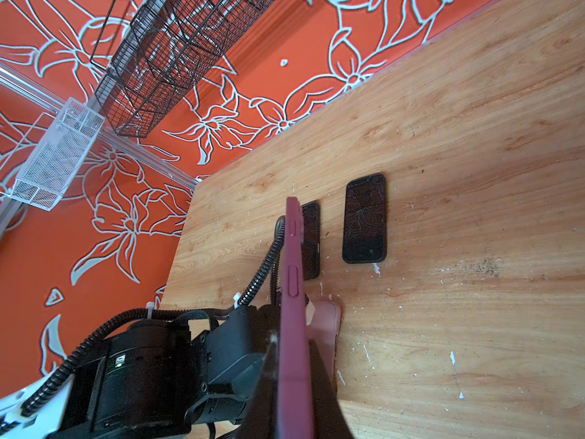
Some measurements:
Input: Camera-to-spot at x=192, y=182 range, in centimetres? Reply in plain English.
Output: The depth of the spot at x=192, y=182 is 102.1 cm.
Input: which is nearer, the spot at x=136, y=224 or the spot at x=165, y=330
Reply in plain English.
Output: Of the spot at x=136, y=224 and the spot at x=165, y=330, the camera is closer to the spot at x=165, y=330.
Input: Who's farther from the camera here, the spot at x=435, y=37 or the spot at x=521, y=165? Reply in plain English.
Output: Of the pair the spot at x=435, y=37 and the spot at x=521, y=165, the one farther out is the spot at x=435, y=37.
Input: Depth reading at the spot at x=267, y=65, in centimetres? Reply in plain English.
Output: The camera sees the spot at x=267, y=65 at a depth of 59.5 cm.
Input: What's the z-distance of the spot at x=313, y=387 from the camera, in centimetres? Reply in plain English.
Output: From where the picture was taken, the spot at x=313, y=387 is about 7.0 cm away.
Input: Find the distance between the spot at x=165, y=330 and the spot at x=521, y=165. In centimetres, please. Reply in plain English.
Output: The real-world distance between the spot at x=165, y=330 and the spot at x=521, y=165 is approximately 44.8 cm.
